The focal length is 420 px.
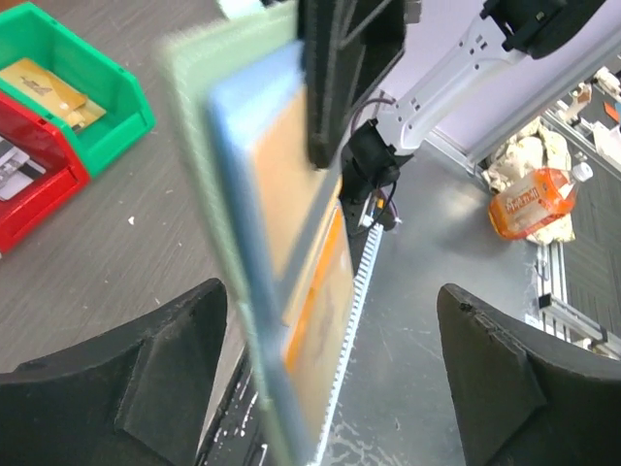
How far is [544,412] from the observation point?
6.9cm

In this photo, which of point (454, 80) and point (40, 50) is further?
point (40, 50)

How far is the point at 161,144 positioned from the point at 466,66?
1.346ft

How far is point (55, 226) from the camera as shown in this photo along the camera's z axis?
1.577ft

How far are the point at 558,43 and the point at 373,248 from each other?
374 mm

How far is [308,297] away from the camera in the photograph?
145mm

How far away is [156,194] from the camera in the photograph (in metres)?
0.553

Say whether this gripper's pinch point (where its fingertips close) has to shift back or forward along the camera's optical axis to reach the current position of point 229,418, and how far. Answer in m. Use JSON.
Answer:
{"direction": "forward", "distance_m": 0.317}

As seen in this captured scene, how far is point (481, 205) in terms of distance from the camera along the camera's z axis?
2.880 feet

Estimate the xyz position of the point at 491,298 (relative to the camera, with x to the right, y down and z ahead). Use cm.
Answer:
(33.5, 12.1, 75.3)

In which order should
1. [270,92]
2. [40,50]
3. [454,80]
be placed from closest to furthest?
[270,92] < [454,80] < [40,50]

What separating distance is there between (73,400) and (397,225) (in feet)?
2.267

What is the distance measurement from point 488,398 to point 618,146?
153.1 cm

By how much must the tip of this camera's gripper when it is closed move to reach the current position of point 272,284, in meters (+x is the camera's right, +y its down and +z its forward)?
(-0.016, -0.006, -0.045)

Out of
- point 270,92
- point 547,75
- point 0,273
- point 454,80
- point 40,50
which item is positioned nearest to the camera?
point 270,92

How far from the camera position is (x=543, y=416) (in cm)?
6.9

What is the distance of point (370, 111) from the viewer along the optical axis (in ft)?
2.720

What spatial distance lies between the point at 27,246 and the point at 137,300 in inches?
4.86

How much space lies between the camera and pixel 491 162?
926mm

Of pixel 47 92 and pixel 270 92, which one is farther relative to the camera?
pixel 47 92

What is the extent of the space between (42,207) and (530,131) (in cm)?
92.7

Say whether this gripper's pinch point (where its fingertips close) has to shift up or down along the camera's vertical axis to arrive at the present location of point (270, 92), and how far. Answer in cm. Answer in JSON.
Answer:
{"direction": "up", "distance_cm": 5.3}

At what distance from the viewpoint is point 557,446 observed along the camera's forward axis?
0.065 meters

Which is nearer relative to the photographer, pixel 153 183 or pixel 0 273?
pixel 0 273

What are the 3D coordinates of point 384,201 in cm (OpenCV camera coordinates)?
(13.3, -5.6, 74.0)

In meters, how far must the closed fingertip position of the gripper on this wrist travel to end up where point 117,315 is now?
0.390

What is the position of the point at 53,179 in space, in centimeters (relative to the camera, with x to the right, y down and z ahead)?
(-26.9, -5.7, 45.6)
